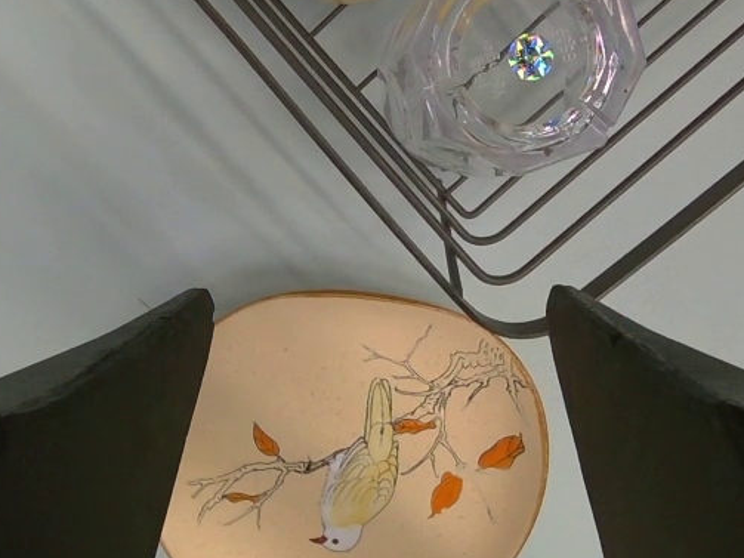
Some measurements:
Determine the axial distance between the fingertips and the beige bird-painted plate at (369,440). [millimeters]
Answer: 21 millimetres
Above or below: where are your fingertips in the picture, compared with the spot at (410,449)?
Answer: above
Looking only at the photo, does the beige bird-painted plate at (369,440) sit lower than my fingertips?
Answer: yes
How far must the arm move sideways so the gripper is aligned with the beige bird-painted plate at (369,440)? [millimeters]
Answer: left by 6 millimetres
